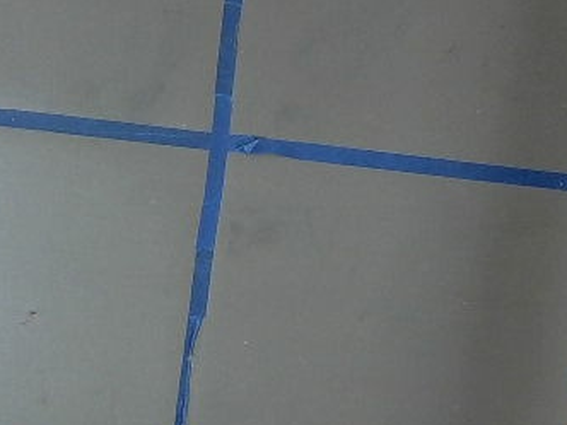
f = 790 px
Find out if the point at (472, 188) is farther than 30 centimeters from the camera Yes
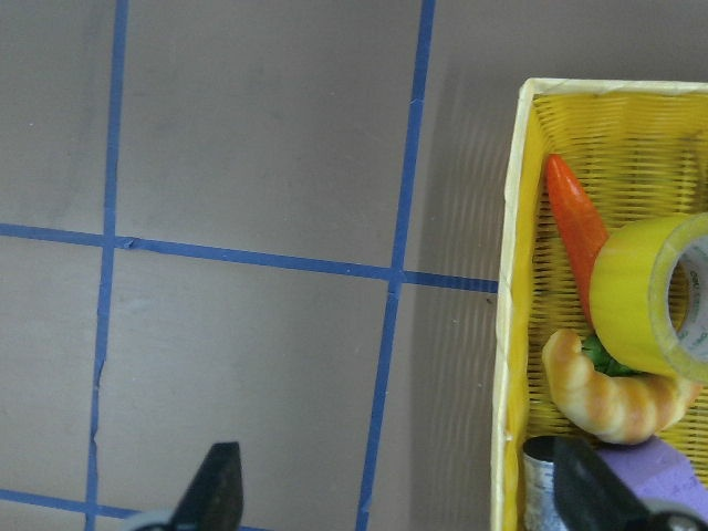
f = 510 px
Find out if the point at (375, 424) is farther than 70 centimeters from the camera No
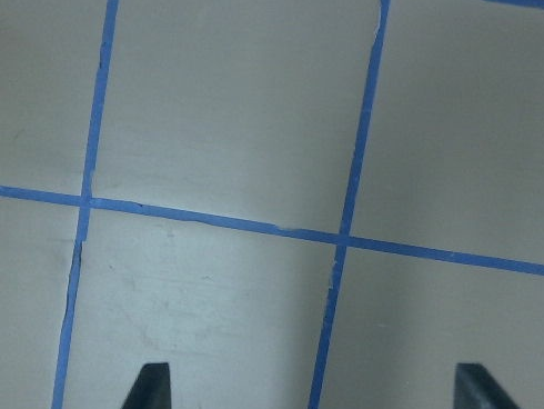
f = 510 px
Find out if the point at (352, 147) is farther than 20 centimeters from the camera Yes
